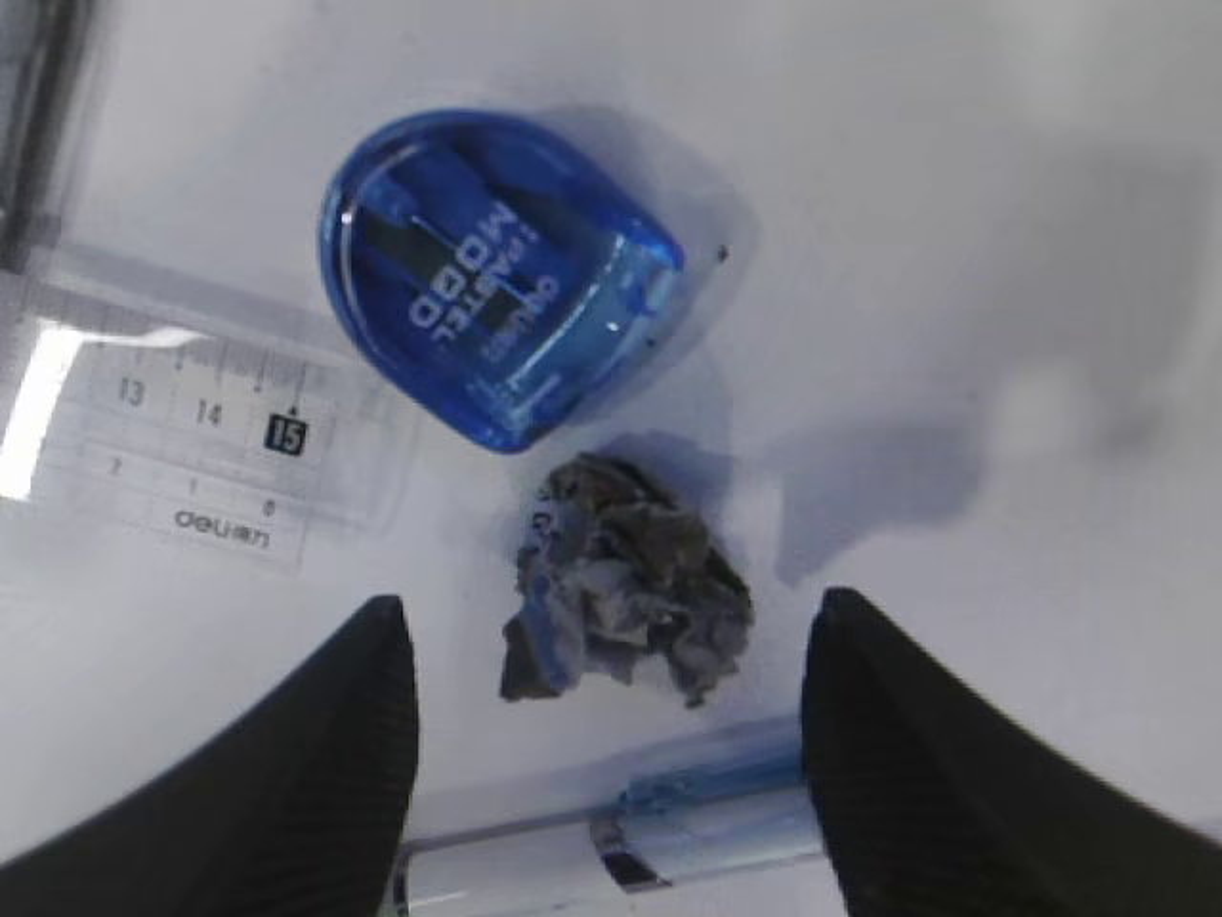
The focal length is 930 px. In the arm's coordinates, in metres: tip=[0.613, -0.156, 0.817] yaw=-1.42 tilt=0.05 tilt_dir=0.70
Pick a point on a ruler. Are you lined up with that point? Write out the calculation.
Ruler: at (174, 449)
Spot straight below the gripper: (605, 620)
Offset right in the picture ≈ -0.058 m
Offset up in the picture ≈ 0.018 m
Picture right, in the arm's axes = (cos(yaw), sin(yaw)) = (cos(-1.42), sin(-1.42)) = (0.150, -0.989)
Picture up, in the arm's axes = (-sin(yaw), cos(yaw)) = (0.989, 0.150)
Move = offset right × picture right + offset up × picture up = -0.058 × (0.150, -0.989) + 0.018 × (0.989, 0.150) = (0.009, 0.060) m
Target = tip + move = (0.613, -0.156) + (0.009, 0.060) = (0.622, -0.096) m
Distance to move = √(0.009² + 0.060²) = 0.061 m
Lined up (within 0.02 m)? 0.061 ≥ 0.02, so no
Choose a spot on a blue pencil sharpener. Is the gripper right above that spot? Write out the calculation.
Blue pencil sharpener: at (499, 277)
Spot straight below the gripper: (605, 620)
Offset right in the picture ≈ -0.013 m
Offset up in the picture ≈ 0.043 m
Picture right, in the arm's axes = (cos(yaw), sin(yaw)) = (cos(-1.42), sin(-1.42)) = (0.150, -0.989)
Picture up, in the arm's axes = (-sin(yaw), cos(yaw)) = (0.989, 0.150)
Move = offset right × picture right + offset up × picture up = -0.013 × (0.150, -0.989) + 0.043 × (0.989, 0.150) = (0.041, 0.019) m
Target = tip + move = (0.613, -0.156) + (0.041, 0.019) = (0.654, -0.137) m
Distance to move = √(0.041² + 0.019²) = 0.045 m
Lined up (within 0.02 m)? 0.045 ≥ 0.02, so no
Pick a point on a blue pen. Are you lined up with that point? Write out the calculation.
Blue pen: at (631, 849)
Spot straight below the gripper: (605, 620)
Offset right in the picture ≈ 0.003 m
Offset up in the picture ≈ -0.045 m
Picture right, in the arm's axes = (cos(yaw), sin(yaw)) = (cos(-1.42), sin(-1.42)) = (0.150, -0.989)
Picture up, in the arm's axes = (-sin(yaw), cos(yaw)) = (0.989, 0.150)
Move = offset right × picture right + offset up × picture up = 0.003 × (0.150, -0.989) + (-0.045) × (0.989, 0.150) = (-0.044, -0.010) m
Target = tip + move = (0.613, -0.156) + (-0.044, -0.010) = (0.569, -0.166) m
Distance to move = √((-0.044)² + (-0.010)²) = 0.045 m
Lined up (within 0.02 m)? 0.045 ≥ 0.02, so no
